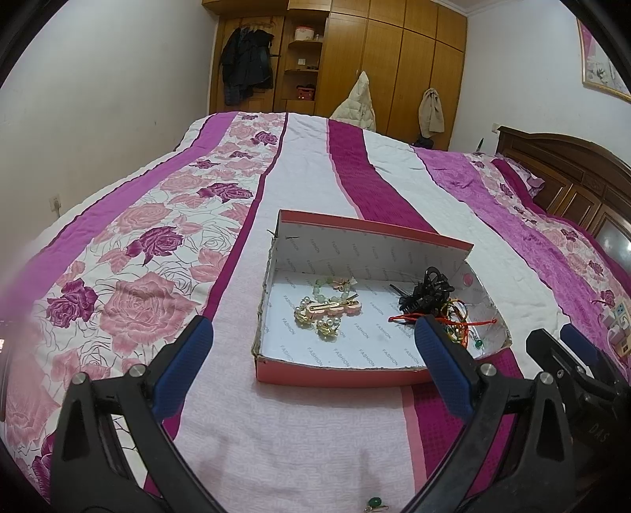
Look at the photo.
Q1. The spot at pixel [503, 182] closer than the spot at pixel [105, 237]? Write 1 for yes and 0 for no.
A1. 0

Q2. Estimate the distance from the camera to the spot at pixel [258, 270].
A2. I'd say 30.4 cm.

Q3. For this image, determine the depth of the spot at pixel [194, 75].
A3. Its depth is about 197.0 cm.

Q4. Can you tell if the spot at pixel [136, 226] is more than 70 cm away from the camera? Write 1 for yes and 0 for no.
A4. 0

Q5. whats closer to the camera the spot at pixel [323, 88] or the spot at pixel [382, 163]
A5. the spot at pixel [382, 163]

